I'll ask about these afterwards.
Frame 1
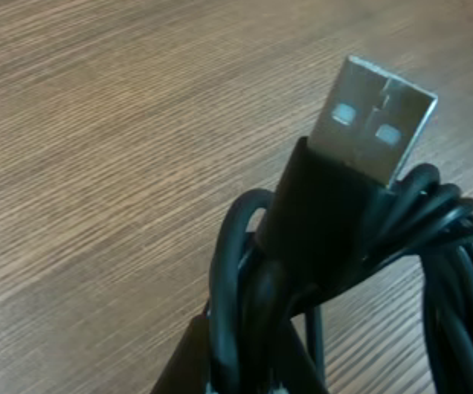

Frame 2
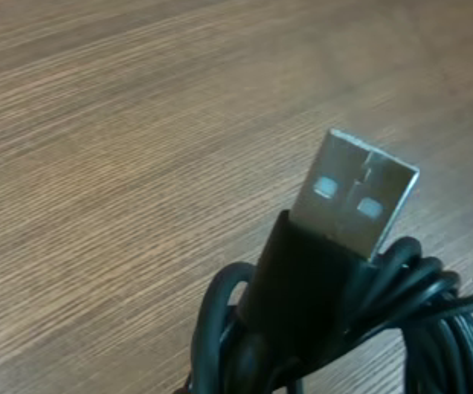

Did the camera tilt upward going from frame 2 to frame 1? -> no
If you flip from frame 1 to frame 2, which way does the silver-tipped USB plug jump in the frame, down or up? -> down
